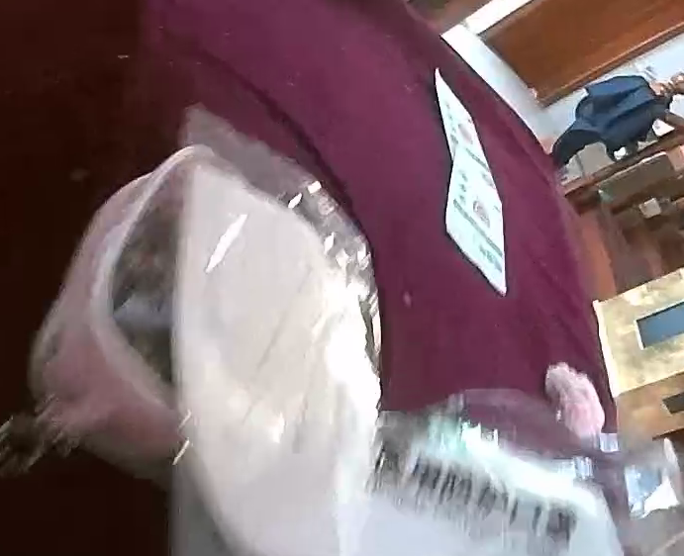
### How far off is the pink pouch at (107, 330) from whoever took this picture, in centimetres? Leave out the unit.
13.4

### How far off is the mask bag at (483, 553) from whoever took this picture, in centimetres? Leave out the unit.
16.8

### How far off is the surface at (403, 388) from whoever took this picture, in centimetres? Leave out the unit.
28.3

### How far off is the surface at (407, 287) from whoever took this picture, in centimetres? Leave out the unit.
33.0

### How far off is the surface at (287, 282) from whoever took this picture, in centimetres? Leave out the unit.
18.6

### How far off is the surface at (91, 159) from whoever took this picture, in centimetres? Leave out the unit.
20.8

